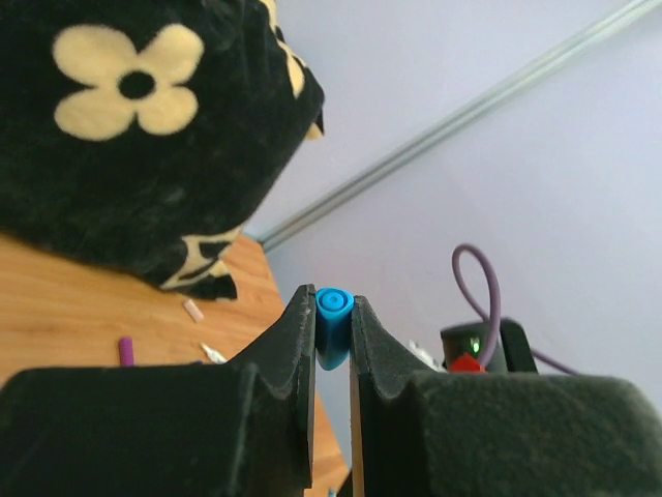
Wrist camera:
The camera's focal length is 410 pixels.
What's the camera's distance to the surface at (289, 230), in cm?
91.3 centimetres.
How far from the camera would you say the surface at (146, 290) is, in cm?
48.3 centimetres.
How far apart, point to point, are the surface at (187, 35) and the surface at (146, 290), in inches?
12.0 inches.
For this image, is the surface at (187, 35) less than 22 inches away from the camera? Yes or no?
Yes.
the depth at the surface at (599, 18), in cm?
75.3 centimetres.
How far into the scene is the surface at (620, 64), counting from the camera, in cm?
74.1 centimetres.
